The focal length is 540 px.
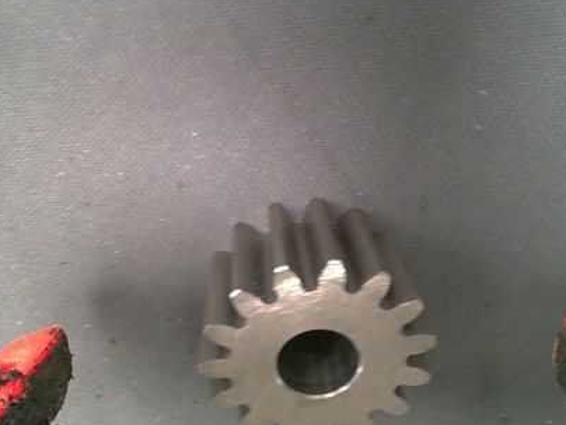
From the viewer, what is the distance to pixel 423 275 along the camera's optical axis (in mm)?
122

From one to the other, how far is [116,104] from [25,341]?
0.045 meters

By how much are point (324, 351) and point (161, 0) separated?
0.073m

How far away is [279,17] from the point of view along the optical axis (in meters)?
0.096

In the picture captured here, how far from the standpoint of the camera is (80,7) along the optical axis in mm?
93

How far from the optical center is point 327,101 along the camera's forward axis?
0.340 ft

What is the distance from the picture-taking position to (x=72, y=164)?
0.106 m

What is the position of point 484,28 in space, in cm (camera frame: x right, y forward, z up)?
(3.7, 9.9, 3.4)

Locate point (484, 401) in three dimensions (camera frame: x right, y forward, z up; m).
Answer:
(0.052, 0.140, -0.049)

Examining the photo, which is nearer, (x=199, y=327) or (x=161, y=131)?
(x=161, y=131)

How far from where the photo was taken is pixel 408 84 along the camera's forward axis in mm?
103

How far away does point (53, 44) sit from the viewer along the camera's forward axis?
95 mm

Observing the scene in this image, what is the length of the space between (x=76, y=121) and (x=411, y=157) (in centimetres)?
6.7

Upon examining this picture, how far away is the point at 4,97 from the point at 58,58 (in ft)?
0.043

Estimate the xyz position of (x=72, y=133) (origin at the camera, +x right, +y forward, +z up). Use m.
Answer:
(-0.041, 0.103, 0.015)

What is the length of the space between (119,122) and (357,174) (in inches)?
1.91

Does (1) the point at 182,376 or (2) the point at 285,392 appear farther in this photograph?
(1) the point at 182,376

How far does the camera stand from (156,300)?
0.121 m

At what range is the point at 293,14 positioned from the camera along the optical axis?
96 mm

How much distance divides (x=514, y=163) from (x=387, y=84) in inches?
1.28

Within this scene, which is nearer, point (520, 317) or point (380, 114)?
point (380, 114)
